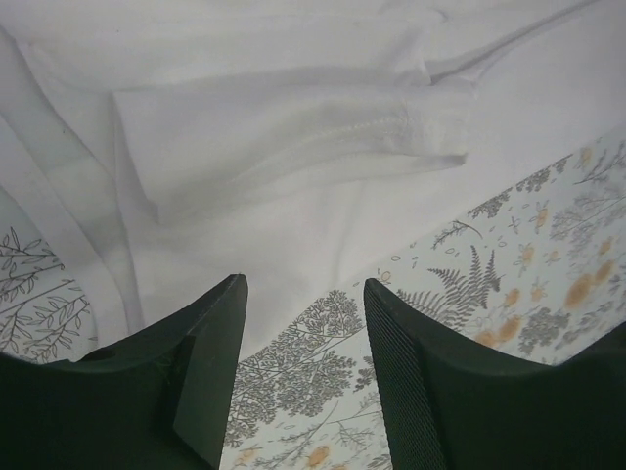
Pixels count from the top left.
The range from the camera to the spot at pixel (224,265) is 21 cm.
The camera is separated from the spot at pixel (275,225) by 21 cm.
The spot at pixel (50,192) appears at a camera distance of 16 cm.
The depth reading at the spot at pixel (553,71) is 26 cm.
